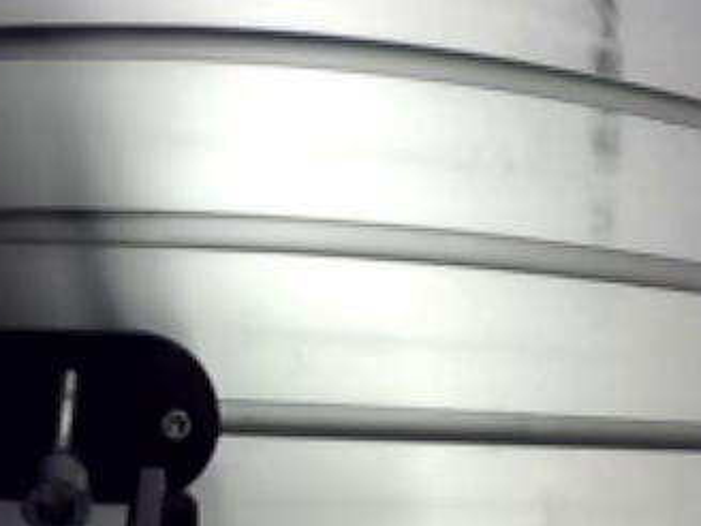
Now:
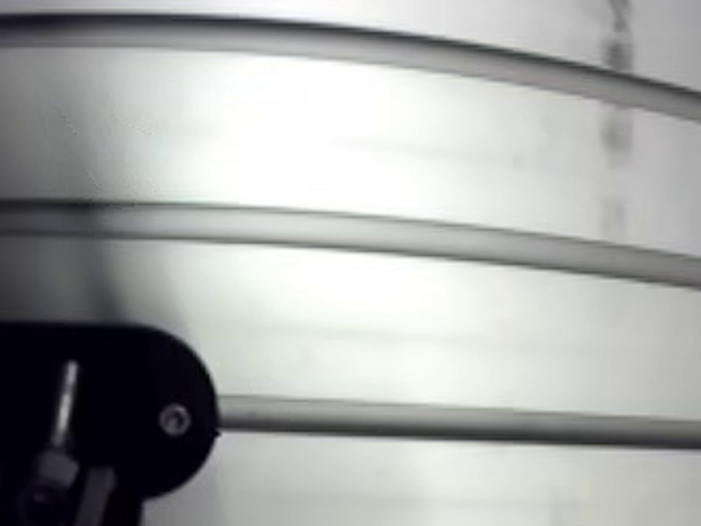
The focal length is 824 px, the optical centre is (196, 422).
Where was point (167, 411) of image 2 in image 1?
[169, 416]
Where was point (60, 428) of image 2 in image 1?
[64, 434]
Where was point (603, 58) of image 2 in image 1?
[592, 65]
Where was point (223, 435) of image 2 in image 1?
[222, 439]
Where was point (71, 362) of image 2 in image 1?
[71, 369]
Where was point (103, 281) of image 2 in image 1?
[103, 288]
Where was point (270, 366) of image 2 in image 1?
[267, 371]
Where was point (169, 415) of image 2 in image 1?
[171, 420]
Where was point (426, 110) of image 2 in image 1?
[418, 118]
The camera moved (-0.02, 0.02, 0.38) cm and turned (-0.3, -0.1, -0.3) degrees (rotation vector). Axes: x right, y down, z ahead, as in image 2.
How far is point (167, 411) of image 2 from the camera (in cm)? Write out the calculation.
In image 1: (169, 416)
Lens distortion: small
Without the rotation = (169, 416) rotated by (0.3, 0.1, 0.3) degrees = (170, 412)
Parallax in x = 170 - 167 = 3 px, too small to triangulate
Estimated depth ~ 20.7 cm
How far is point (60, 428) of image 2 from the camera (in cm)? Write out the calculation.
In image 1: (64, 434)
Lens distortion: small
Without the rotation = (64, 434) rotated by (0.3, 0.1, 0.3) degrees = (65, 429)
Parallax in x = 65 - 60 = 5 px, too small to triangulate
Estimated depth ~ 18.7 cm
